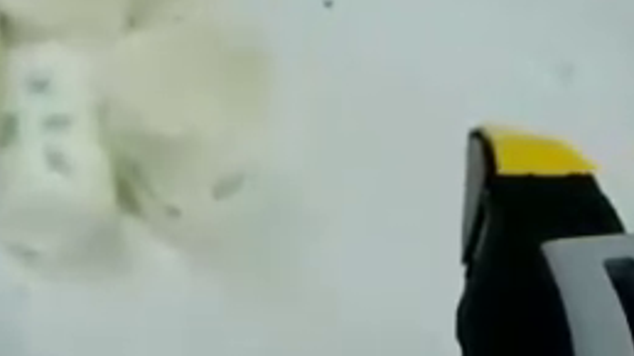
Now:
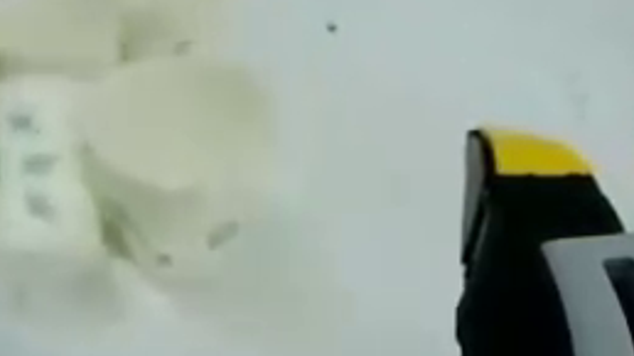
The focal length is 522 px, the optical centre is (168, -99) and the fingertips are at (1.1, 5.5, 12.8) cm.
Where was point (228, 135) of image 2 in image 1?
[231, 98]
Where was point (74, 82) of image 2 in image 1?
[87, 48]
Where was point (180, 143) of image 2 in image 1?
[188, 98]
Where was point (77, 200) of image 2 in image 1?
[92, 157]
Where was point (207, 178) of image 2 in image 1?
[213, 134]
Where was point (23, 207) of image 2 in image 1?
[42, 162]
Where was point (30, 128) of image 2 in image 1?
[47, 91]
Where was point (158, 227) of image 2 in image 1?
[168, 179]
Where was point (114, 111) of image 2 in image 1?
[126, 71]
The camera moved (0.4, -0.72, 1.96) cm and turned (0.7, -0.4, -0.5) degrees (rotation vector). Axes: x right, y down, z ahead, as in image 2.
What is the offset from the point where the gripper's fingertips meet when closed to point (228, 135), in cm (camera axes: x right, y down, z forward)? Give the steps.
In image 1: (231, 98)
Lens distortion: too large to triangulate
Depth ~ 17.5 cm
Right of the camera ~ 2.2 cm
Down from the camera ~ 8.5 cm
Offset = (right, down, depth) - fingertips = (2.2, 8.5, 17.5) - (1.1, 5.5, 12.8) = (1.1, 3.0, 4.7) cm
Between the fingers? no
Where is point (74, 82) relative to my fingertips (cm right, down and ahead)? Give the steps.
In image 1: (87, 48)
Lens distortion: too large to triangulate
Depth ~ 22.0 cm
Right of the camera ~ -4.2 cm
Down from the camera ~ 8.1 cm
Offset = (right, down, depth) - fingertips = (-4.2, 8.1, 22.0) - (1.1, 5.5, 12.8) = (-5.3, 2.6, 9.2) cm
Between the fingers? no
